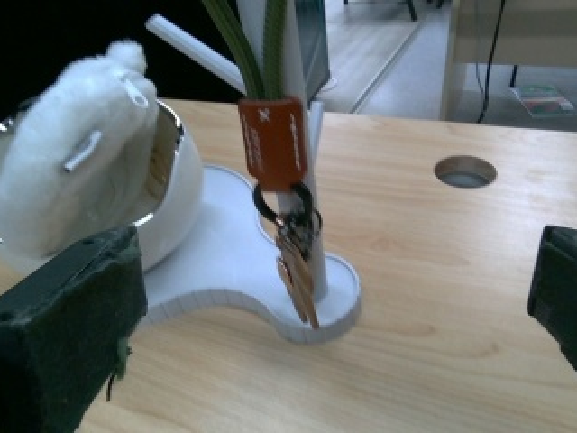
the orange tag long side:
3.1 centimeters.
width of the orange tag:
2.0 centimeters.
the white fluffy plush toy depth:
17.7 centimeters.
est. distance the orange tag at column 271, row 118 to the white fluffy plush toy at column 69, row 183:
10.8 centimeters.
